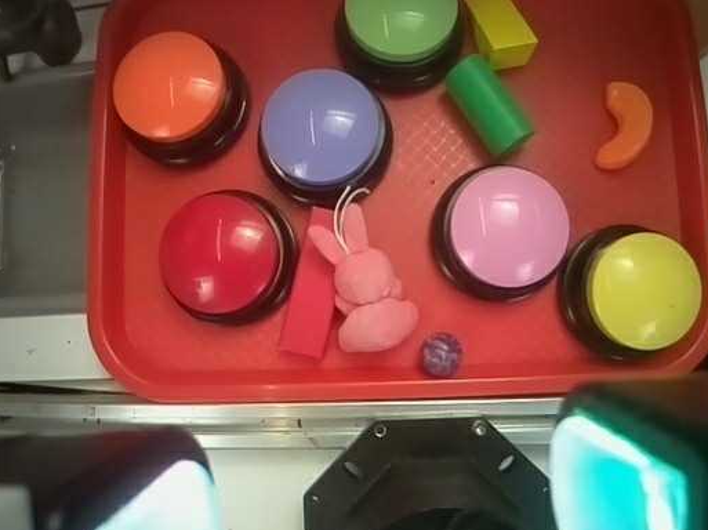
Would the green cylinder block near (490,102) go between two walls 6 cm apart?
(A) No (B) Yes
B
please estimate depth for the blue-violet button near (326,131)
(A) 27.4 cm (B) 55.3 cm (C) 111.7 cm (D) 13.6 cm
A
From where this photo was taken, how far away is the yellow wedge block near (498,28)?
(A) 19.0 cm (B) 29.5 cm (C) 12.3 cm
B
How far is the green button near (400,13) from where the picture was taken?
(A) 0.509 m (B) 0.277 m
B
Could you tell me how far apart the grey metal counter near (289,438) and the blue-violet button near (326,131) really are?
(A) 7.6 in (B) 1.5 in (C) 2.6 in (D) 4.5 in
A
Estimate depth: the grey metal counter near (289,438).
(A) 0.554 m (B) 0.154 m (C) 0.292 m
C
